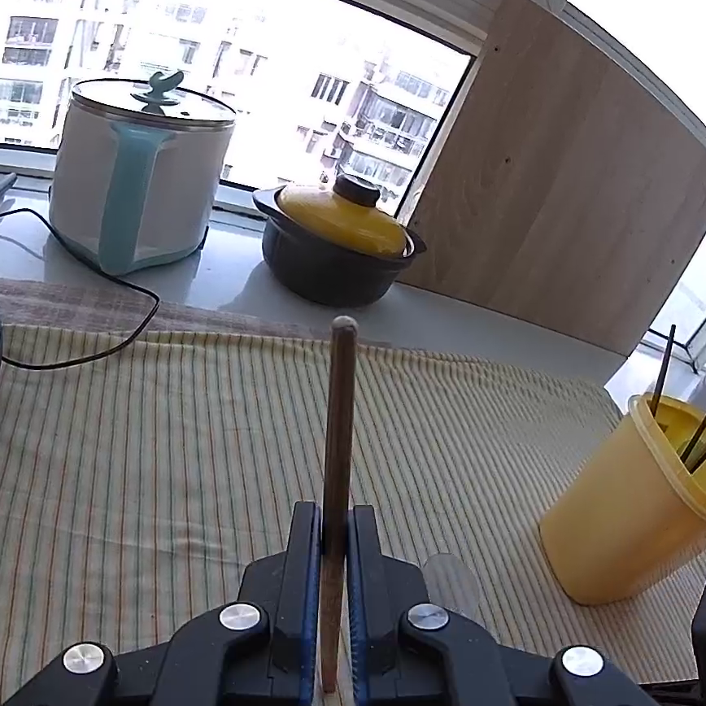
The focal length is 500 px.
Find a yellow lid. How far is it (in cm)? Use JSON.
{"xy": [341, 217], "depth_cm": 47.0}
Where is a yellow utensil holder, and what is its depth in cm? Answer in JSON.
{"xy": [645, 494], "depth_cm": 27.4}
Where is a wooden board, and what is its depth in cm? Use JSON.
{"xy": [564, 204], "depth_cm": 60.5}
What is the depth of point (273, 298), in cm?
49.5
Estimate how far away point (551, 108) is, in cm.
51.0
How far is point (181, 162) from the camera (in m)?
0.377
